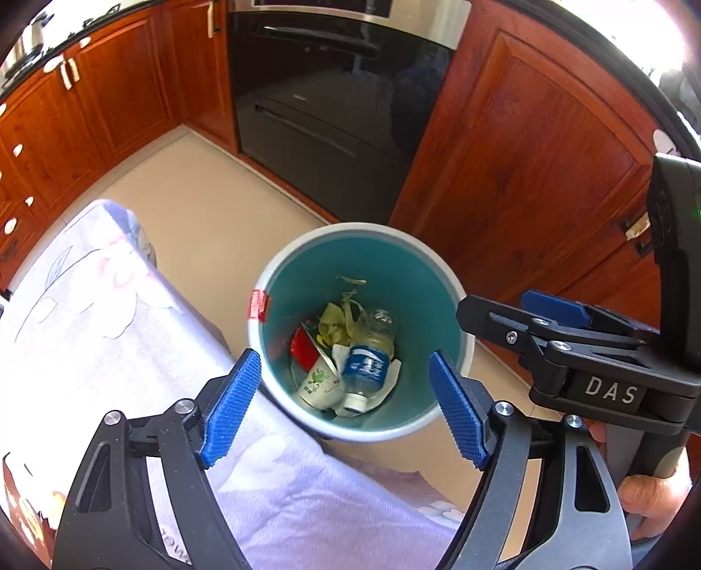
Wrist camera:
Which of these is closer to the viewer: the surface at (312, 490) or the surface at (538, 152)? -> That's the surface at (312, 490).
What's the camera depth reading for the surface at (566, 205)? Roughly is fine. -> The depth is 286 millimeters.
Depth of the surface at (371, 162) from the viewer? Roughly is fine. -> It's 507 millimeters away.
